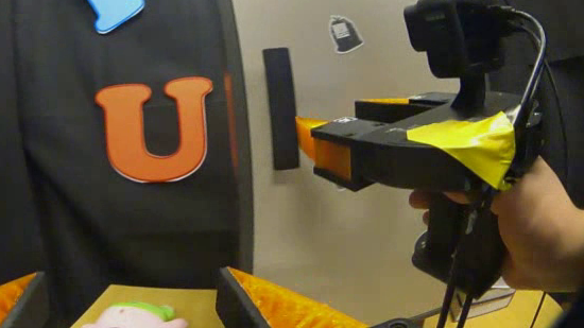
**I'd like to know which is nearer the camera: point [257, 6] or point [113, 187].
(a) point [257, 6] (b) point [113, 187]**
a

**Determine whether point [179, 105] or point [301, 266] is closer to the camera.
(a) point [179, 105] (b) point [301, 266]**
b

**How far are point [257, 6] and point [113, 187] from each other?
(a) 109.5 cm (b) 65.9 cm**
b

